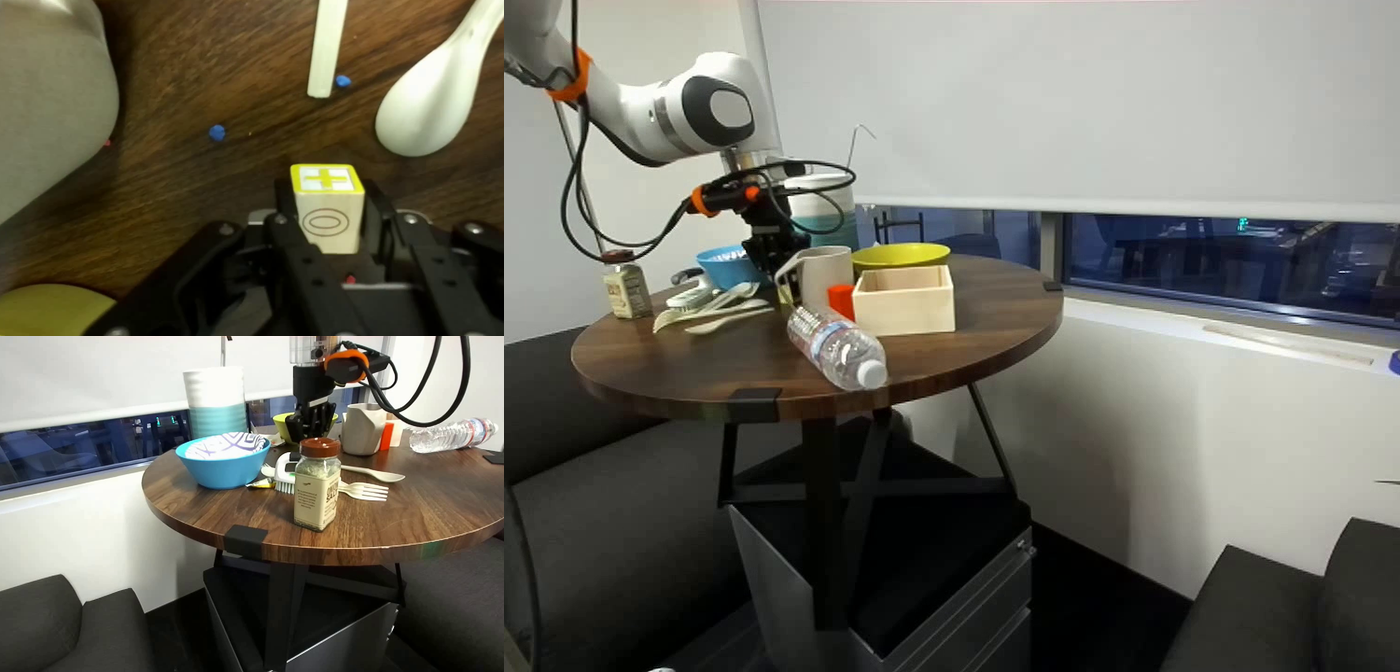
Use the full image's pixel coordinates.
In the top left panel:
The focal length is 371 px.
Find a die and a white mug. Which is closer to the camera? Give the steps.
Die: pixel (329, 220), depth ≈ 15.6 cm
White mug: pixel (26, 105), depth ≈ 10.3 cm
Depths: 10.3 < 15.6
Closer to the camera: white mug
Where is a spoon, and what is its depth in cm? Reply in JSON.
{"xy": [424, 105], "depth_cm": 15.9}
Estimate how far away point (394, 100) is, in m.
0.16
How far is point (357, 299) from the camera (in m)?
0.09
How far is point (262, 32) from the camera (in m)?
0.16
